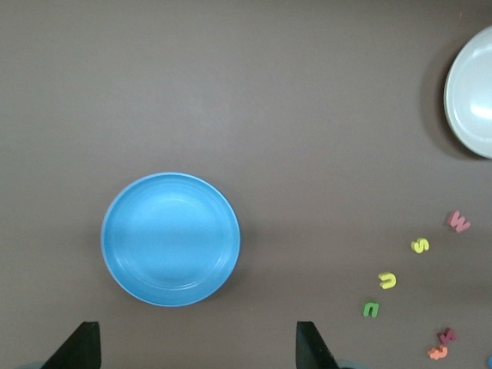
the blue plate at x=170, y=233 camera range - 49.6 centimetres.
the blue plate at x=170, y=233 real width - 19.9 centimetres.
